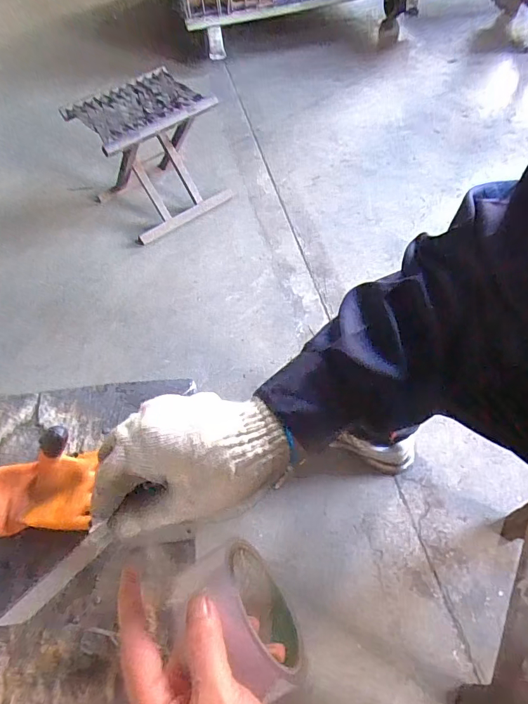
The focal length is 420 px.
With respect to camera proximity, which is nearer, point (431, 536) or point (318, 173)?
point (431, 536)

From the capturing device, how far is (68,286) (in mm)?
1107

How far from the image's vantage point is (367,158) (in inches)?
54.84

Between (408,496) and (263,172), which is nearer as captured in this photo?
(408,496)

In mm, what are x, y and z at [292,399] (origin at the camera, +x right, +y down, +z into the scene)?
(18, 30, 263)

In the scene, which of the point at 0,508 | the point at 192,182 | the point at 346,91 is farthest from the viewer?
the point at 346,91

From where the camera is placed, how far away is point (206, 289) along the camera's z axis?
3.539ft

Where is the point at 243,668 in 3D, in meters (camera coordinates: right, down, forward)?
(-0.012, 0.179, 0.237)

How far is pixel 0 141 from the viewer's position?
1478 millimetres

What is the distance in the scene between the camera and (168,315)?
1028 millimetres

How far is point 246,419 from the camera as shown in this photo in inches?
10.22

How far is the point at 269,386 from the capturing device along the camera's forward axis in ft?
0.905

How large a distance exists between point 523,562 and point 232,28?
7.489 ft

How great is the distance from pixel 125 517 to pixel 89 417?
0.365 m

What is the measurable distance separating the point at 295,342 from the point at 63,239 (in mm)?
762

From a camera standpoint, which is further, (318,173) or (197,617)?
(318,173)

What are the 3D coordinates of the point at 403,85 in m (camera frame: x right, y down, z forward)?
(0.553, -1.053, 1.651)

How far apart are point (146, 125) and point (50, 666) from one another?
105.4 centimetres

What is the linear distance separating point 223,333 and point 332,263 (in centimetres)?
35.8

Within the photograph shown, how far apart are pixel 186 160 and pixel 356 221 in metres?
0.560

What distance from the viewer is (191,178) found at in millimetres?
1246

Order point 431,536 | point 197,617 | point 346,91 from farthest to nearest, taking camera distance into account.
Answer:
point 346,91, point 431,536, point 197,617

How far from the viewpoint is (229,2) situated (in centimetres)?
171.3
